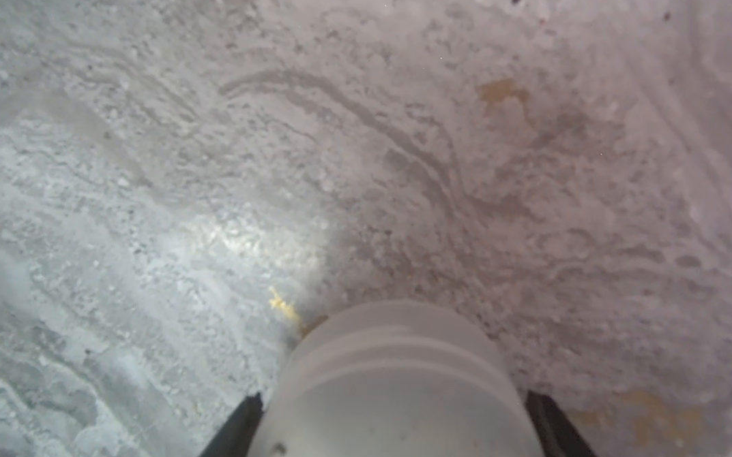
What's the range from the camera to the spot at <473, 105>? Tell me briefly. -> The camera sees the spot at <473, 105> at a depth of 8.2 cm.
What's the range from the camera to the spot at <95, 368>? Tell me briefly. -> The camera sees the spot at <95, 368> at a depth of 12.4 cm.
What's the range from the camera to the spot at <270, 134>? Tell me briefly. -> The camera sees the spot at <270, 134> at a depth of 9.2 cm.
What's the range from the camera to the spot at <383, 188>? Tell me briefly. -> The camera sees the spot at <383, 188> at a depth of 9.2 cm.
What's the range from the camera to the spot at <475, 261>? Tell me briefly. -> The camera sees the spot at <475, 261> at a depth of 9.3 cm.
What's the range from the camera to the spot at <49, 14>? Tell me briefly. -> The camera sees the spot at <49, 14> at a depth of 9.3 cm.
